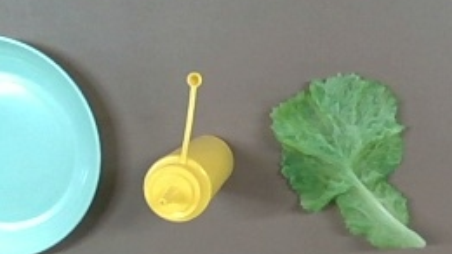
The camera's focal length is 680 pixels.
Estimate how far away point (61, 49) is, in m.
0.594
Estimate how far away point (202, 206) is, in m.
0.479
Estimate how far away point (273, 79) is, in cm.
59.9
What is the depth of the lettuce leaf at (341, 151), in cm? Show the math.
Real size ~ 14.3 cm
Endpoints: (328, 76), (357, 235)
Size in pixels = sqrt((357 - 328)**2 + (235 - 76)**2) = 162 px
Depth = focal length * real size / size in pixels = 680 * 14.3 / 162 = 60.0 cm
